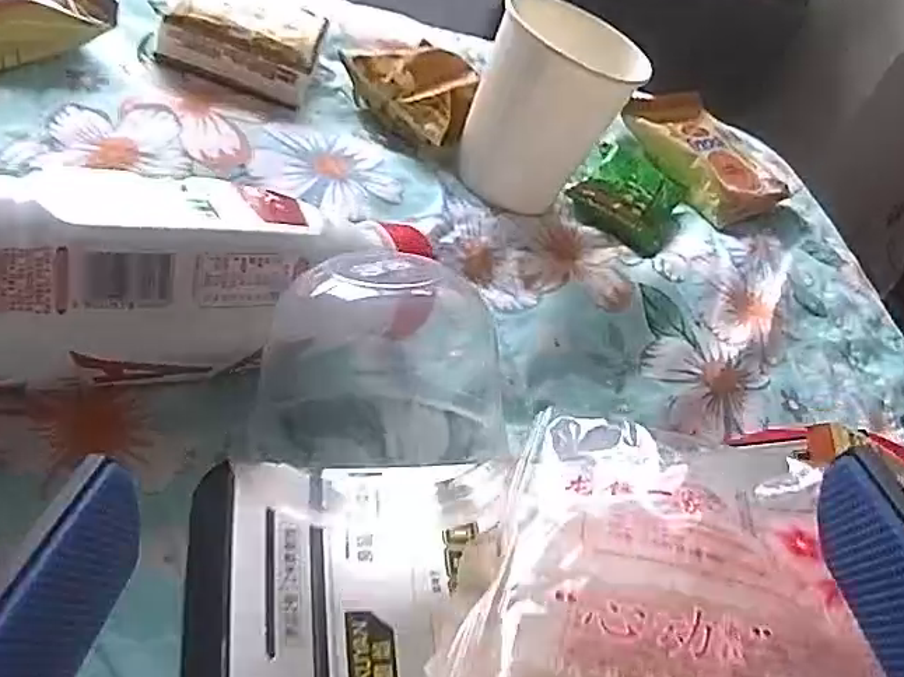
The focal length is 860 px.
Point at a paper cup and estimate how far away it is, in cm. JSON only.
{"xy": [559, 79], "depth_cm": 36.4}
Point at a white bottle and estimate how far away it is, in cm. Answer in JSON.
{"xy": [45, 274], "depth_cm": 21.0}
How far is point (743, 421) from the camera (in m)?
0.37
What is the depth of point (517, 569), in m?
0.21
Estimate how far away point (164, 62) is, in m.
0.37
